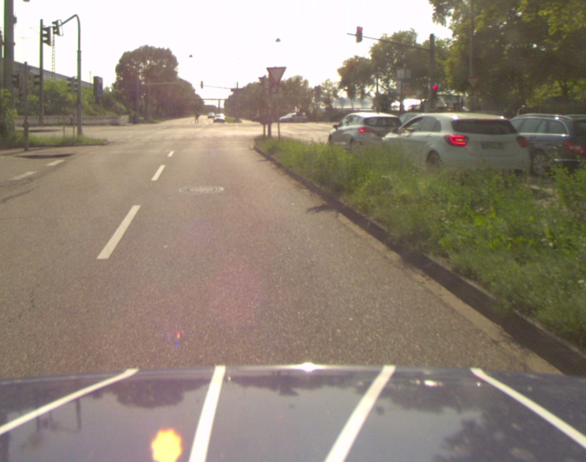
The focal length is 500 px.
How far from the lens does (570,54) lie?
48.1 metres

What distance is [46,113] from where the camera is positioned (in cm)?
5244

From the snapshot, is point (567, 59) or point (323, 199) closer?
point (323, 199)

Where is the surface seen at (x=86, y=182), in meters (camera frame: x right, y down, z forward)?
(-4.88, -1.08, 11.19)

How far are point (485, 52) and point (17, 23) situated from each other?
47.2 meters

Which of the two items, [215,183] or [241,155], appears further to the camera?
[241,155]

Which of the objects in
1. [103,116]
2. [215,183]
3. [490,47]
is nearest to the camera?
[215,183]

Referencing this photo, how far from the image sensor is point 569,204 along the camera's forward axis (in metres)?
5.53

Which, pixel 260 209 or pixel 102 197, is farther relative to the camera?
pixel 102 197

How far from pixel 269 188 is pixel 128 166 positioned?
5.68m

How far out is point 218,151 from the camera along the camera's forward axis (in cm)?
1939

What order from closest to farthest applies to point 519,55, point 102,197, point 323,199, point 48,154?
1. point 323,199
2. point 102,197
3. point 48,154
4. point 519,55

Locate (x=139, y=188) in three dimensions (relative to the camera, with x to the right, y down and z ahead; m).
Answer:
(-3.37, -0.91, 10.52)

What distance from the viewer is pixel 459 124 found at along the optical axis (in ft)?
33.5

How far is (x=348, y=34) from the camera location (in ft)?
83.0

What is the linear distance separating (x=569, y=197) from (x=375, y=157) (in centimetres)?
447

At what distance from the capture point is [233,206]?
28.7ft

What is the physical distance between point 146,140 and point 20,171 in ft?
42.7

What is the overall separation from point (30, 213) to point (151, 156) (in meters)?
9.21

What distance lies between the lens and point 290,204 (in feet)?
29.6

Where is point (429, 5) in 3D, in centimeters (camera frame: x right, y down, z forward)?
(593, -988, 2138)

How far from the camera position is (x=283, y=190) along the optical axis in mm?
10416

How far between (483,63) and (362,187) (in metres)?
47.6
